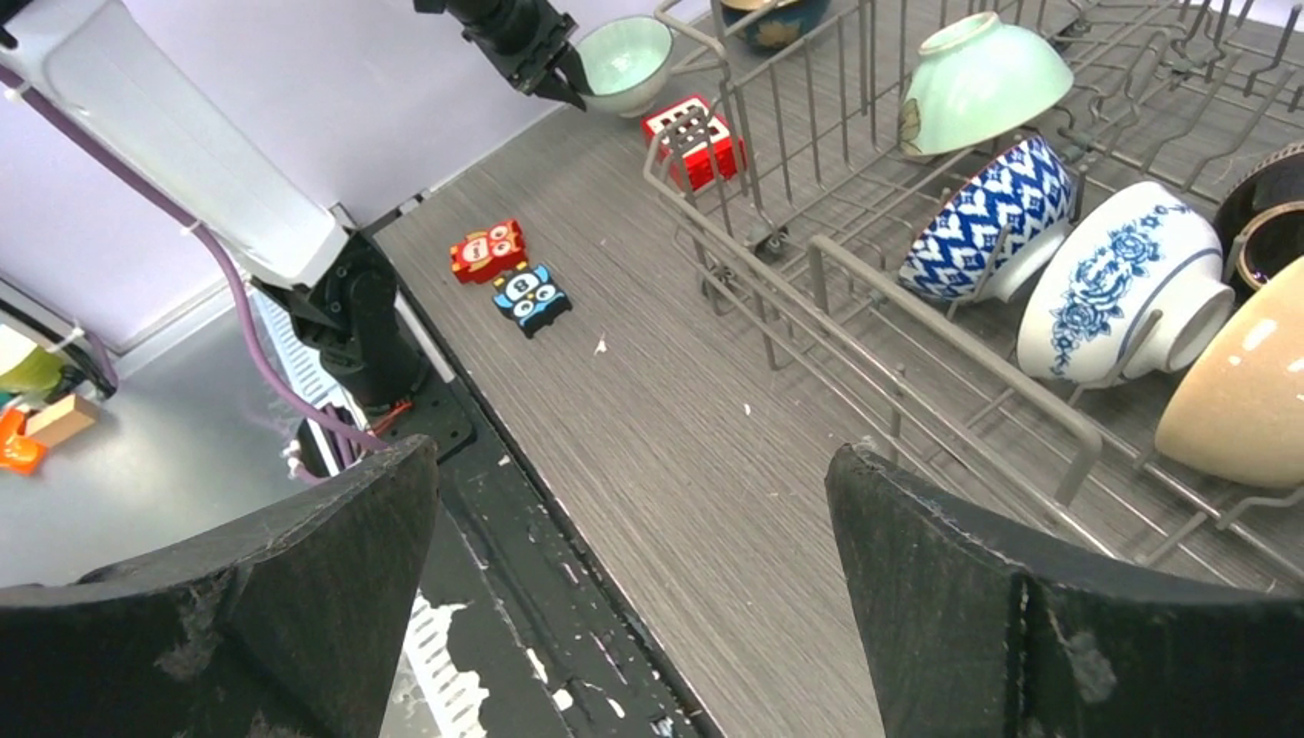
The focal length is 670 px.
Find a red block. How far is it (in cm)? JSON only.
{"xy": [486, 254], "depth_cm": 61.7}
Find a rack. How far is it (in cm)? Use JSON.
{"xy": [1180, 108], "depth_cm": 51.8}
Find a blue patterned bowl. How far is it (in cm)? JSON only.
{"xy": [1017, 196], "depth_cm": 36.8}
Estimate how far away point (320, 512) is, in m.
0.098
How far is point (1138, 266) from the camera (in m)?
0.317
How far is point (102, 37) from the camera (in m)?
0.328
